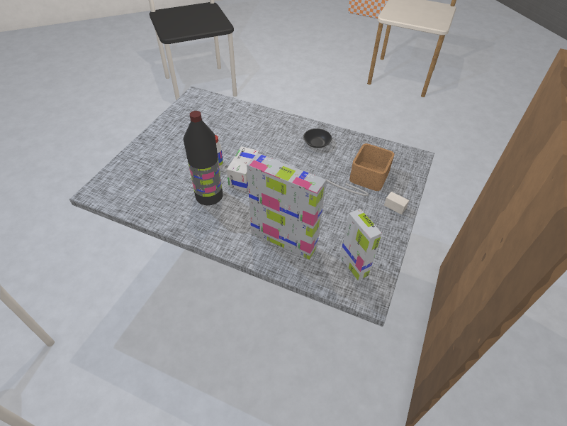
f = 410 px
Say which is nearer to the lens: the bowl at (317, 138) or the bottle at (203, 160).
bottle
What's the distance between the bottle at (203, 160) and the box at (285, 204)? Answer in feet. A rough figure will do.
1
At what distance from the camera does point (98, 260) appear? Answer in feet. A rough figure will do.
6
